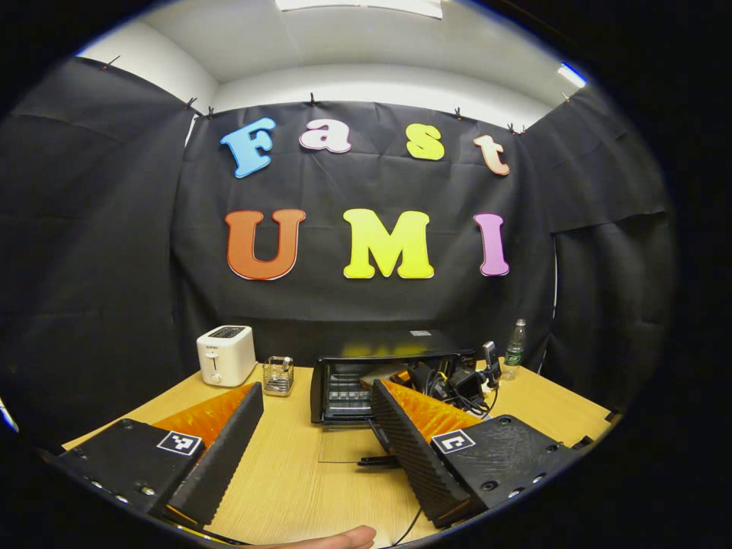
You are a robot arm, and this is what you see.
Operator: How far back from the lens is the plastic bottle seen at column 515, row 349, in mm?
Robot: Depth: 604mm.
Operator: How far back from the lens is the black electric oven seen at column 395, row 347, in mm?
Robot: Depth: 495mm.
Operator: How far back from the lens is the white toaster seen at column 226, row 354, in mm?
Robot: Depth: 500mm.
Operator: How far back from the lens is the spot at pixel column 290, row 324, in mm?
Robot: Depth: 788mm.
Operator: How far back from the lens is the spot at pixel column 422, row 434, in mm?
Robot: Depth: 82mm.
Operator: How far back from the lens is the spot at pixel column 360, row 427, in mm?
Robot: Depth: 425mm.
